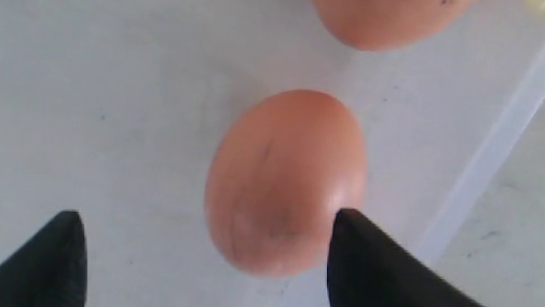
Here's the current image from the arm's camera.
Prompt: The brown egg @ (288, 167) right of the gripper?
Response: yep

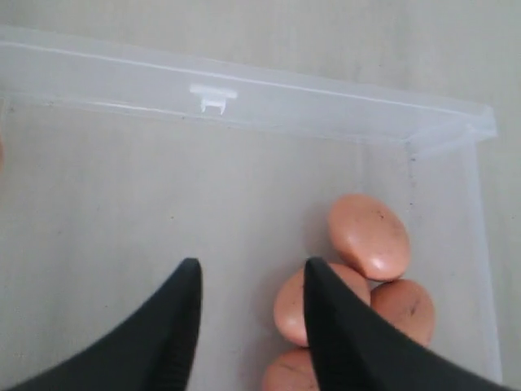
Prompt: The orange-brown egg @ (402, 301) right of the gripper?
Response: yep

